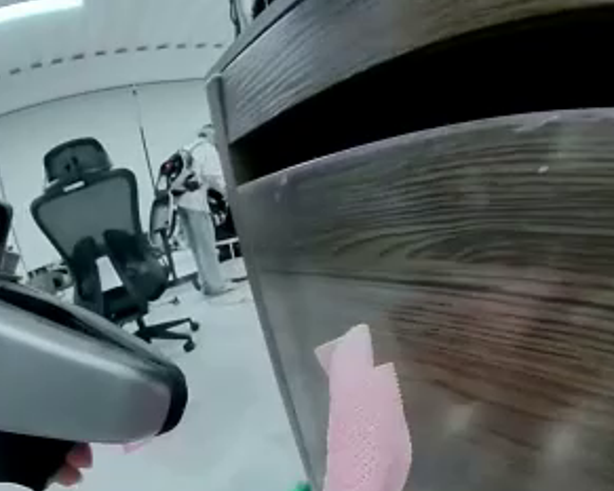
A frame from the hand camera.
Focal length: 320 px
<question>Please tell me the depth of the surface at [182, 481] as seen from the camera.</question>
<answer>736 mm</answer>
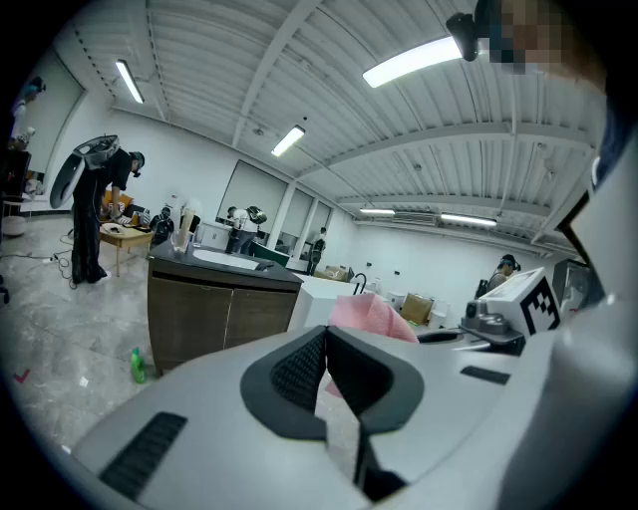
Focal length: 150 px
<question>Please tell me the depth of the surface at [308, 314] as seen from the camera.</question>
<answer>1269 mm</answer>
